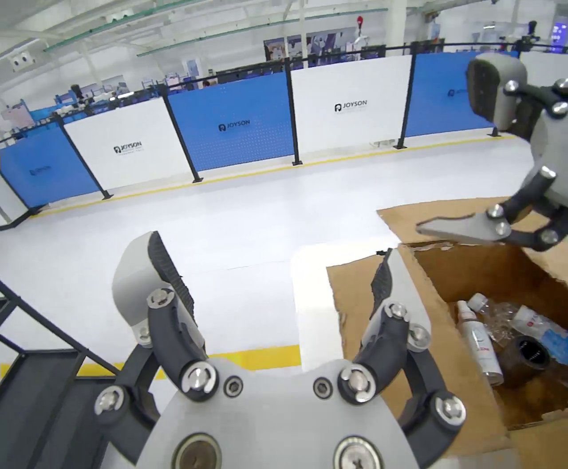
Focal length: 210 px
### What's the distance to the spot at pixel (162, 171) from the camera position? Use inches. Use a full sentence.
The spot at pixel (162, 171) lies at roughly 113.5 inches from the camera.

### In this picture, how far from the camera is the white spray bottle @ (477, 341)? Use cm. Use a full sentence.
The white spray bottle @ (477, 341) has a depth from the camera of 30.4 centimeters.

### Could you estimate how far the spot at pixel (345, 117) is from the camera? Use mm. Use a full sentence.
Seen from the camera, the spot at pixel (345, 117) lies at a depth of 2649 millimeters.

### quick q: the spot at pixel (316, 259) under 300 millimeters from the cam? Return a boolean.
false

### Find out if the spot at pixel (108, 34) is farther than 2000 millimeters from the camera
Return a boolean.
true

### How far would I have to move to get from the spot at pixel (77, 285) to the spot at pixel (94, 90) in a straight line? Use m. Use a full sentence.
The straight-line distance between the spot at pixel (77, 285) and the spot at pixel (94, 90) is 5.176 meters.

